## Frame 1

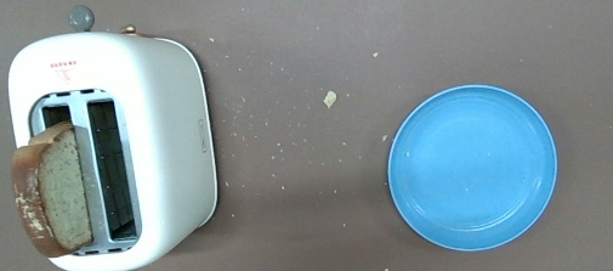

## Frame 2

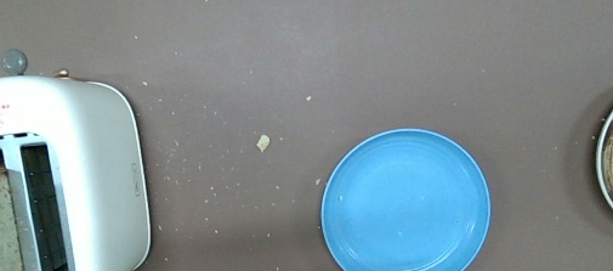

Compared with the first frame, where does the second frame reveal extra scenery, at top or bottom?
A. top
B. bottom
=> A
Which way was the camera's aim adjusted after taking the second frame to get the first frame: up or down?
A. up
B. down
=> B
